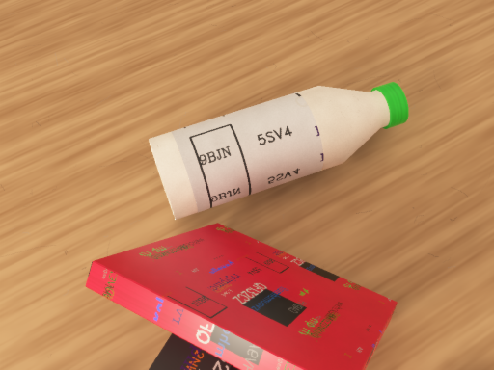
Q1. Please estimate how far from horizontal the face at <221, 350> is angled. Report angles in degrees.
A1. 44

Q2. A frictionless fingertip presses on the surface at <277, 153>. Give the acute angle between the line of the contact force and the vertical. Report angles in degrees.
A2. 54

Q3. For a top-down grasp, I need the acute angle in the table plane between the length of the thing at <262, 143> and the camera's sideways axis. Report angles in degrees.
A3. 20

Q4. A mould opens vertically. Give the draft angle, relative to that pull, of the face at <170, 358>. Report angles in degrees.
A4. 90

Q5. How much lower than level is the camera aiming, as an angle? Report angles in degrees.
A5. 53

